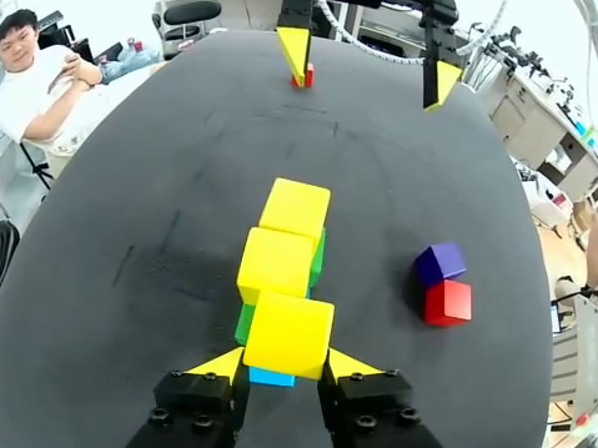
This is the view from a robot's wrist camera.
Query: Estimate the real-world distance between the point at (356, 416) and the point at (149, 311).
1: 38.1 cm
2: 8.3 cm
3: 17.8 cm
4: 81.7 cm
Result: 3
Query: distance from camera to the point at (149, 311)?
1: 17.5 cm
2: 9.8 cm
3: 3.1 cm
4: 5.5 cm
Result: 1
Query: What depth does the camera see the point at (383, 350) at?
1: 9.2 cm
2: 25.4 cm
3: 18.1 cm
4: 12.9 cm
Result: 3
Query: depth of the point at (210, 58)
1: 20.2 cm
2: 42.3 cm
3: 4.6 cm
4: 9.6 cm
Result: 2
Query: Under 10 cm from the camera, the point at (356, 416)?
1: No
2: Yes
Result: 2
Query: Does the camera see the point at (272, 176) at a greater distance than the point at (259, 273)?
1: Yes
2: No
Result: 1
Query: How far into the scene is the point at (259, 194), counting from the camera?
1: 24.7 cm
2: 14.5 cm
Result: 1
